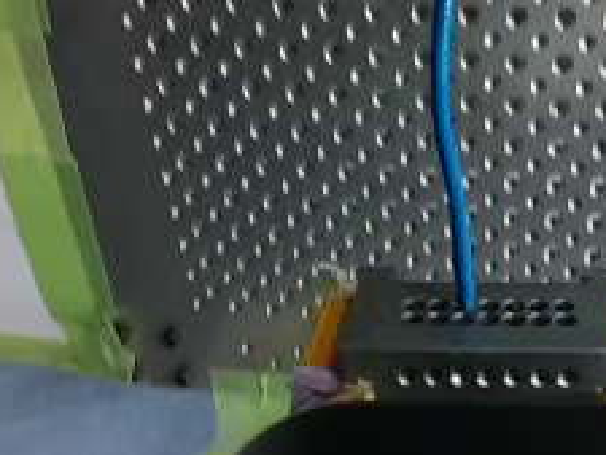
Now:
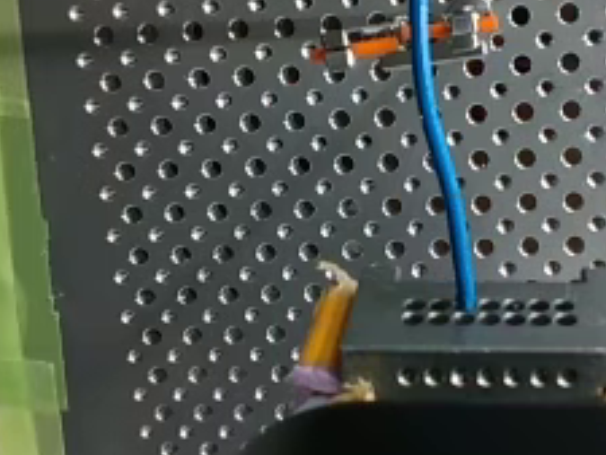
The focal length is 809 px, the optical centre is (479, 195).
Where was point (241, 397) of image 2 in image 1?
[238, 31]
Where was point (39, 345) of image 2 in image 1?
out of view
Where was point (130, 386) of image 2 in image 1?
[115, 12]
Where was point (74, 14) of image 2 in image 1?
out of view
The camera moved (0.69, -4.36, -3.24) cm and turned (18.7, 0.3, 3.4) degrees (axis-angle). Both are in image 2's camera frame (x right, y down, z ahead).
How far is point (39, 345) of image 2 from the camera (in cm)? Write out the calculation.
Same point in image 1: out of view, so can't triangulate
Estimated depth ≈ 38.6 cm
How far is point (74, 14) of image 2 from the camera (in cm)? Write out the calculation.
Same point in image 1: out of view, so can't triangulate
Estimated depth ≈ 34.7 cm
